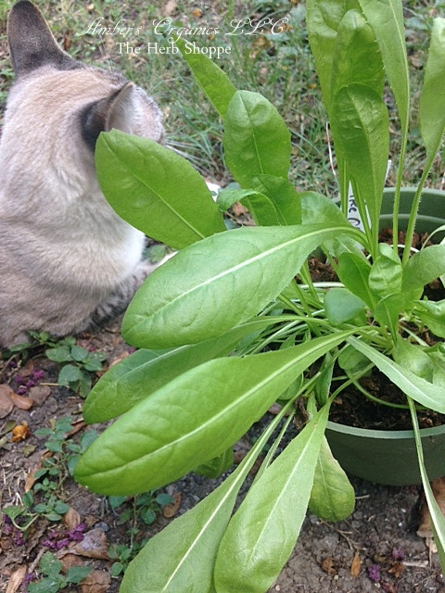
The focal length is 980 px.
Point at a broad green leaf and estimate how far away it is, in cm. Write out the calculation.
Position in the image: (192, 419)
Endpoints: (82, 484), (349, 332)
Size in the image = √((349 − 82)² + (484 − 332)²) = 307 px
Real size ≈ 18.6 cm
Distance = focal length × real size / size in the image = 980 × 18.6 / 307 = 59.4 cm
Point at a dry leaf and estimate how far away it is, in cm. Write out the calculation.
Position in the image: (93, 545)
Endpoints: (69, 549), (108, 542)
Size in the image = √((108 − 69)² + (549 − 542)²) = 40 px
Real size ≈ 3.5 cm
Distance = focal length × real size / size in the image = 980 × 3.5 / 40 = 85.8 cm
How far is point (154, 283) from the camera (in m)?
0.617
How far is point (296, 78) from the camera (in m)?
1.196
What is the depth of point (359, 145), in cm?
67.9
